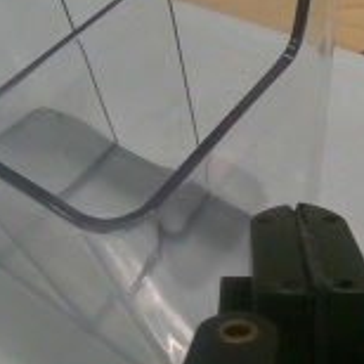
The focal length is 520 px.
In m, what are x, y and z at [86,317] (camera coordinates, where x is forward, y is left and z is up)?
(0.148, 0.027, -0.039)

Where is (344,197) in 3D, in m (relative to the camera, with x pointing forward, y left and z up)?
(0.167, -0.054, -0.005)

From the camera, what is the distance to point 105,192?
7.31 inches

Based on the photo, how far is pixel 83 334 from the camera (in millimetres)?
152

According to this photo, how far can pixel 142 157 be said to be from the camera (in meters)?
0.20

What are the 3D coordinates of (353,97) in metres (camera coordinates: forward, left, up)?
(0.195, -0.067, 0.033)

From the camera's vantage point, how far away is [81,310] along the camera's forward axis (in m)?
0.15

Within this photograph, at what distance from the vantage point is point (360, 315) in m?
0.07

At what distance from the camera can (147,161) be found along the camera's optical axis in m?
0.19

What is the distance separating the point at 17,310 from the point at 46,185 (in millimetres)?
48

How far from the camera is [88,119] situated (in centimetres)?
20.5

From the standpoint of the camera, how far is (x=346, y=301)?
74mm

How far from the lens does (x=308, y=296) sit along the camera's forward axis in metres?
0.08
